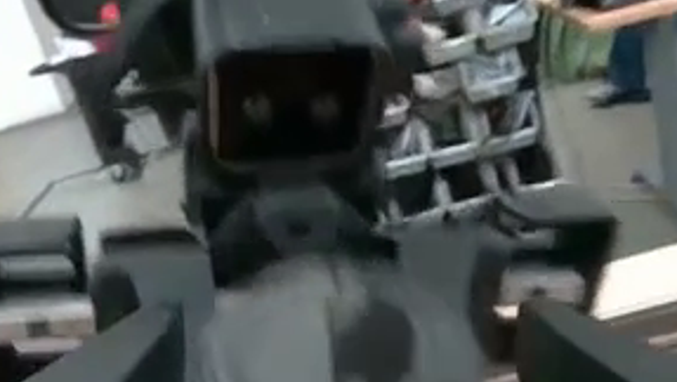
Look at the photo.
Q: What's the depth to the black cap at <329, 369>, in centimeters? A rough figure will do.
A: 12 centimeters
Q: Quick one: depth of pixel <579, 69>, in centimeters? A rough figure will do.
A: 402 centimeters
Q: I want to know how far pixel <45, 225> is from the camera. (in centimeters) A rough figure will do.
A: 19 centimeters
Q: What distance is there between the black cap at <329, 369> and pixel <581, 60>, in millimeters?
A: 4138 millimeters
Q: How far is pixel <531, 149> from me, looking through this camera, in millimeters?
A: 2289 millimeters
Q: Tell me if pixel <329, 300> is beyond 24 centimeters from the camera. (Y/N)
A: N
